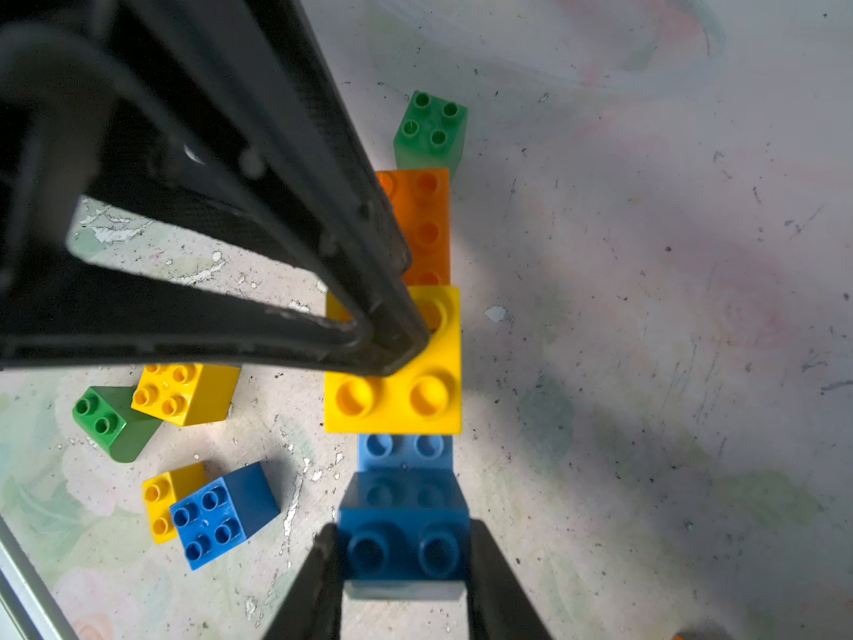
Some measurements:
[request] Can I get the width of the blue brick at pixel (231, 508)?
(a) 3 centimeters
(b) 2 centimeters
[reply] a
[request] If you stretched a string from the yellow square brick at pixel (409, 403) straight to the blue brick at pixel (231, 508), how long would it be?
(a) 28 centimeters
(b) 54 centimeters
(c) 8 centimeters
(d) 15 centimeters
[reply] d
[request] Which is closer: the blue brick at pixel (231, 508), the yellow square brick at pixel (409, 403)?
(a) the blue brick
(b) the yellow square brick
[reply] b
